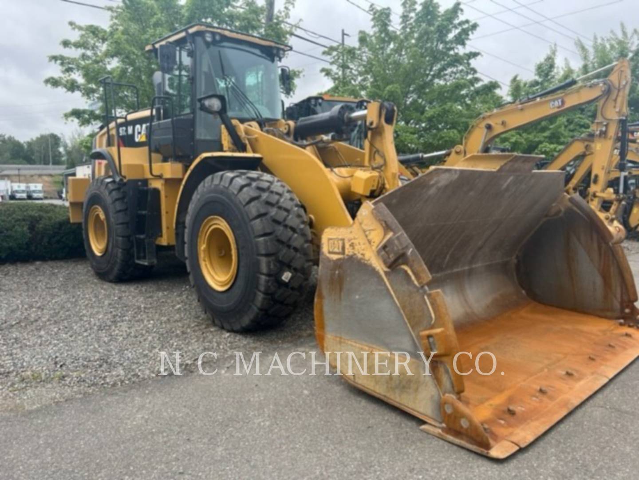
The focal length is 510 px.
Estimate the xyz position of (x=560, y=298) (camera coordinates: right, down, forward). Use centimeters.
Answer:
(224, 55, 477)

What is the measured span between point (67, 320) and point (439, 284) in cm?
352

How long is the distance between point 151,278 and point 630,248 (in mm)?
10892

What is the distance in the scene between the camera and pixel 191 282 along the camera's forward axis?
4.86 m

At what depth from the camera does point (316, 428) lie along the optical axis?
2920mm

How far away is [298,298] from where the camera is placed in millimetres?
4285

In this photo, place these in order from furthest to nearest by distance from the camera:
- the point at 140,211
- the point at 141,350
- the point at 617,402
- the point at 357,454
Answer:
the point at 140,211
the point at 141,350
the point at 617,402
the point at 357,454

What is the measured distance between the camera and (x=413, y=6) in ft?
43.2

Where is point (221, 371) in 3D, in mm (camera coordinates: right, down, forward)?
(-720, 968, 3777)

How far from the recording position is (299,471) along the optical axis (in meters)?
2.50

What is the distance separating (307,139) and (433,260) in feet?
7.64

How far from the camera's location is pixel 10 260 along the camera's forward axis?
8.15 meters

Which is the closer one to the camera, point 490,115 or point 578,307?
point 578,307

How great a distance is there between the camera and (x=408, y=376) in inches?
113

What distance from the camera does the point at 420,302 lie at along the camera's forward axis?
2742 millimetres

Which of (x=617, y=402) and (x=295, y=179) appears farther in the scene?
(x=295, y=179)

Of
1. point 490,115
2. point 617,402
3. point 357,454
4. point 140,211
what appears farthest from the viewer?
point 490,115

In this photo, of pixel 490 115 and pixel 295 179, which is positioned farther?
pixel 490 115

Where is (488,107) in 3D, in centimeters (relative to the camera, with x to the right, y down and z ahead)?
(431, -338, 1311)

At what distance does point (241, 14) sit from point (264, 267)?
10.1 meters

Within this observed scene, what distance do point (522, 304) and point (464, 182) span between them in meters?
1.85

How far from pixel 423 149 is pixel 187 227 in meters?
8.97

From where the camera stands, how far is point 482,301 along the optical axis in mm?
4609
